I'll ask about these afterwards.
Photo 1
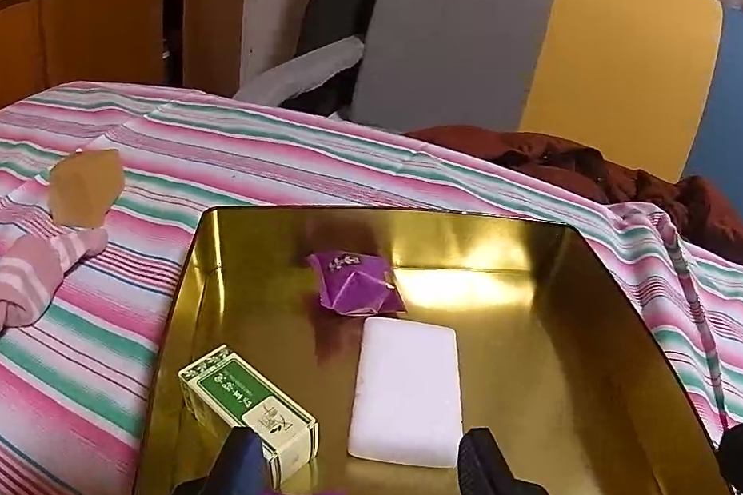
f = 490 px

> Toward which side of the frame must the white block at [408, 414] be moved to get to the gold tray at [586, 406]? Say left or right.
right
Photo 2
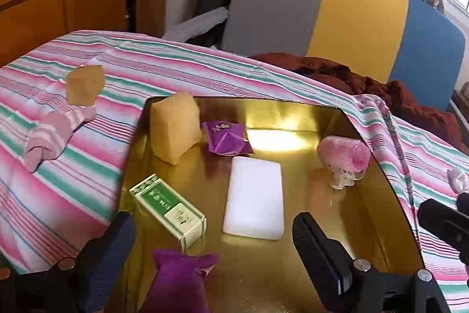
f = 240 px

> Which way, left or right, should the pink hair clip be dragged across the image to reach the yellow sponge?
left
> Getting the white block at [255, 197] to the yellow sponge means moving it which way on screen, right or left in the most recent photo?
left
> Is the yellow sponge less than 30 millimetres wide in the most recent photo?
no
